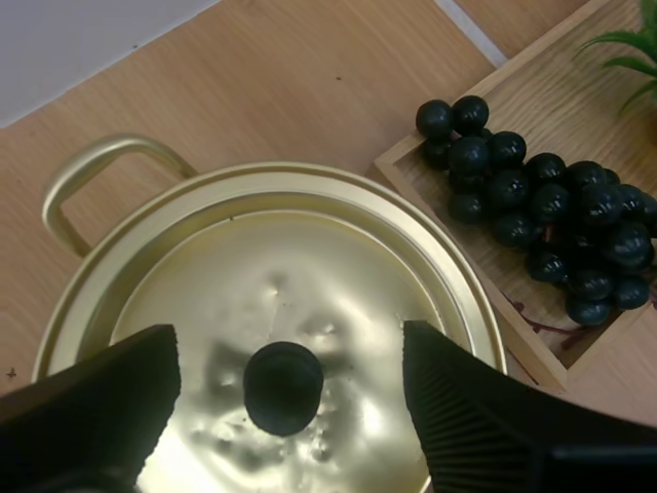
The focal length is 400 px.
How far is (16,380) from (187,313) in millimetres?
124

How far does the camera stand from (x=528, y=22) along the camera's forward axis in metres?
0.280

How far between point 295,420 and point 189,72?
0.211 meters

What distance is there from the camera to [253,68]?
244 millimetres

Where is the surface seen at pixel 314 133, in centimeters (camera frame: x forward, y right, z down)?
(24.2, -1.3, -6.8)

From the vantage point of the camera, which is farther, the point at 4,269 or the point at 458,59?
the point at 458,59

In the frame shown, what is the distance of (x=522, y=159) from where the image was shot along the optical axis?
21.0cm

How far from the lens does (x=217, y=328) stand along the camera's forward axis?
0.144 m

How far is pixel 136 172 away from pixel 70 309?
0.364 feet

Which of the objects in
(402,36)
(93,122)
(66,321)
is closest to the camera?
(66,321)

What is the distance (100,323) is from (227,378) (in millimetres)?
48

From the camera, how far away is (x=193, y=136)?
23.1cm

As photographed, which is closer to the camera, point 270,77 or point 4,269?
point 4,269

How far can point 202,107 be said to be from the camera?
235 millimetres

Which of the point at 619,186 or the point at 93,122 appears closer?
the point at 619,186

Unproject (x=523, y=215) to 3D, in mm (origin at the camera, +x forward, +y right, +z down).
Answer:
(200, 94, -15)

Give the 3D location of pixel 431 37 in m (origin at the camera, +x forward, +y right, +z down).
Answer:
(0.266, 0.064, -0.140)

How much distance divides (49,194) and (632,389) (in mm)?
311

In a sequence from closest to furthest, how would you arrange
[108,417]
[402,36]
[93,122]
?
1. [108,417]
2. [93,122]
3. [402,36]

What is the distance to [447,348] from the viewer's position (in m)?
0.096

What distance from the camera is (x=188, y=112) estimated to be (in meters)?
0.233

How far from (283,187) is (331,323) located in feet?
0.181

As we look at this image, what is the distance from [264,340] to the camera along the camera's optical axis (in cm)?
14.4
